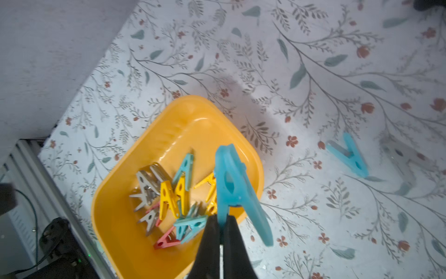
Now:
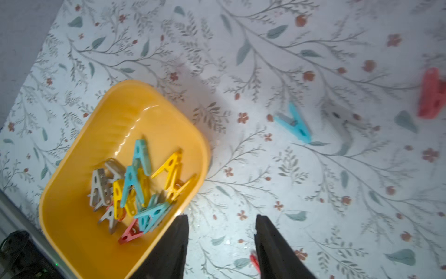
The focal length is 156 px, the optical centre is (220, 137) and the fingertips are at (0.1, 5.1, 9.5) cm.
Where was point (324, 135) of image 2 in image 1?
[381, 171]
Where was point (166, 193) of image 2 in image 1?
[205, 205]
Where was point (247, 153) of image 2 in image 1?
[294, 177]
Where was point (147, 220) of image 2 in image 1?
[184, 230]
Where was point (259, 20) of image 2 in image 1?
[318, 48]
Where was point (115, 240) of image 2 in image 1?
[150, 244]
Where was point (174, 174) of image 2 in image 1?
[216, 188]
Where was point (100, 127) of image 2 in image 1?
[155, 133]
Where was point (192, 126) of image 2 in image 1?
[243, 144]
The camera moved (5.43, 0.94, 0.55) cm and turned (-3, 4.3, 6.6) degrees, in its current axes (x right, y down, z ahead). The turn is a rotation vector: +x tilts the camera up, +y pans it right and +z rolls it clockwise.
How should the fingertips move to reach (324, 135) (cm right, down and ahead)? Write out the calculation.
Same point in image 1: (381, 171)
Lens distortion: small
Corrected for the turn = (381, 171) rotated by (3, -4.3, -6.6) degrees = (360, 144)
Parallax in x = 360 - 324 = 36 px
Pixels from centre = 360 - 220 = 140 px
Depth = (focal length * move right - pixels from centre * move ahead) / parallax = (156 * 5.43 - 140 * 0.55) / 36 = (847.08 - 77) / 36 = 770.08 / 36 = 21.4 cm
Right of the camera = (x - centre x) * depth / focal length = (324 - 220) * 21.4 / 156 = 14.3 cm
Down from the camera = (y - centre y) * depth / focal length = (135 - 137) * 21.4 / 156 = -0.3 cm
From the fingertips = (right, down, depth) - fingertips = (14.3, -0.3, 21.4) - (0.1, 5.1, 9.5) = (14.2, -5.4, 11.9) cm
Between the fingers? no
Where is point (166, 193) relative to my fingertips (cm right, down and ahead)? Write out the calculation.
Same point in image 1: (205, 205)
Lens distortion: small
Corrected for the turn = (205, 205) rotated by (3, -4.3, -6.6) degrees = (201, 198)
Parallax in x = 201 - 166 = 35 px
Pixels from centre = 201 - 220 = -19 px
Depth = (focal length * move right - pixels from centre * move ahead) / parallax = (156 * 5.43 - (-19) * 0.55) / 35 = (847.08 - (-10.45)) / 35 = 857.53 / 35 = 24.5 cm
Right of the camera ≈ -8.6 cm
Down from the camera ≈ 8.2 cm
From the fingertips = (right, down, depth) - fingertips = (-8.6, 8.2, 24.5) - (0.1, 5.1, 9.5) = (-8.7, 3.1, 15.0) cm
Between the fingers? no
